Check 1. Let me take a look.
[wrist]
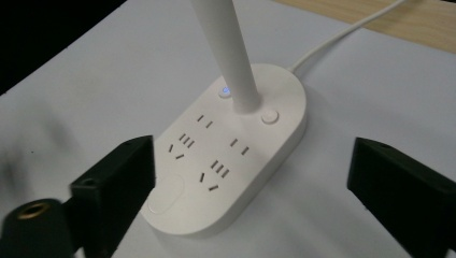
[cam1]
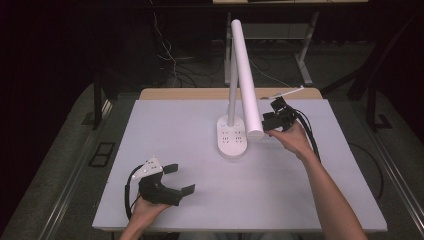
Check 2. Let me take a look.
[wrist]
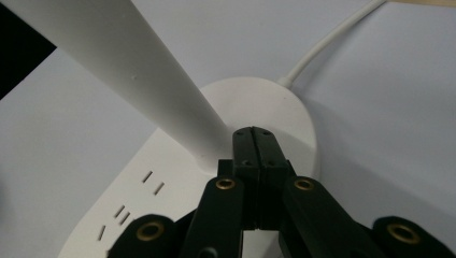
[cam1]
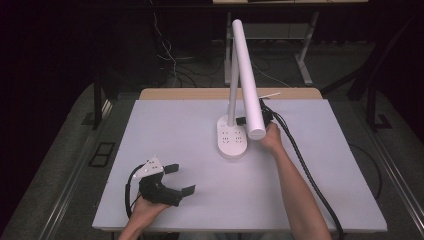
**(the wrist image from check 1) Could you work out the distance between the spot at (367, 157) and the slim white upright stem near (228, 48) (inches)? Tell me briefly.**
~4.0 inches

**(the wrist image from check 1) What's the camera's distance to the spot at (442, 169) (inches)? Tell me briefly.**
The camera is 6.6 inches from the spot at (442, 169).

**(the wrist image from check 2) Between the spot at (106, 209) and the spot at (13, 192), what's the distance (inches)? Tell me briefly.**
Estimated: 6.9 inches.

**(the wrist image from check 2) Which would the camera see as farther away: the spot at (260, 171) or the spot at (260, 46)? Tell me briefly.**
The spot at (260, 46) is deeper.

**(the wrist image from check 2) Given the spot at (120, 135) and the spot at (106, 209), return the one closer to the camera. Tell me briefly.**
Going with the spot at (106, 209).

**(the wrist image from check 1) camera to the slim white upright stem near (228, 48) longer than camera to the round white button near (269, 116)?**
No

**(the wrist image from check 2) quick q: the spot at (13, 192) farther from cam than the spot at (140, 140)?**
Yes

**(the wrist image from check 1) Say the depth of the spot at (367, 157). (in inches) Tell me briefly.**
It's roughly 3.4 inches from the lens.

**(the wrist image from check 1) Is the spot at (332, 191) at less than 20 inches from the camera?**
Yes

